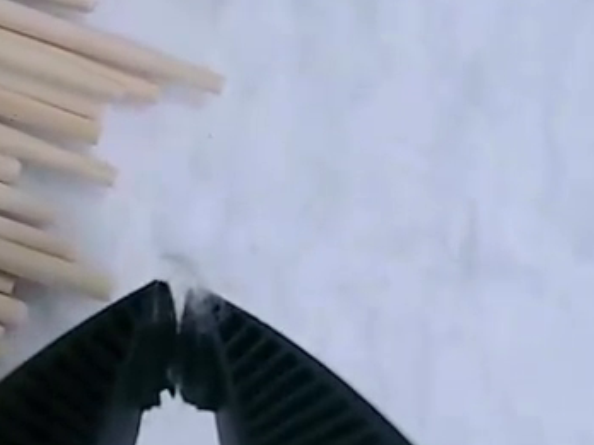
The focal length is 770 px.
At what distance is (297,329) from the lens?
0.174m

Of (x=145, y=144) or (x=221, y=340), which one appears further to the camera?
(x=145, y=144)

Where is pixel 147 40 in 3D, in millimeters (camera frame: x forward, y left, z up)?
(175, 34, 42)

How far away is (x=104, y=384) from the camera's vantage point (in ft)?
0.359

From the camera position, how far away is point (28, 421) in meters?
0.100

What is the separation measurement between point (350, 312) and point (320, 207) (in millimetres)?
26

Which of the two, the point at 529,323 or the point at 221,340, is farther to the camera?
the point at 529,323

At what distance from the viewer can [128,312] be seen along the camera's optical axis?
5.05 inches

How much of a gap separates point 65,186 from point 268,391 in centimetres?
7.9

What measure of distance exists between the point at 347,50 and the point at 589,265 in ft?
0.264

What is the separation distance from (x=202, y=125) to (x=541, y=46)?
9.2 cm

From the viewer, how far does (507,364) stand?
0.615ft

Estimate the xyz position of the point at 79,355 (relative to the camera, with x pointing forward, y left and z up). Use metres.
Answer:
(0.116, 0.033, -0.021)

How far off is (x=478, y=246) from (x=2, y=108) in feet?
0.377

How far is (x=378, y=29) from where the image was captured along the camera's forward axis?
193 mm

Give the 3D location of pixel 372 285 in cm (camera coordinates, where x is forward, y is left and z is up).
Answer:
(18.1, -1.8, -1.5)

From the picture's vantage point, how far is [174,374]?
5.12 inches

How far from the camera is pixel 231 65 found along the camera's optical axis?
180 mm

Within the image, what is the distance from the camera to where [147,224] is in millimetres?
169

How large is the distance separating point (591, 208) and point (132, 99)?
0.117 metres
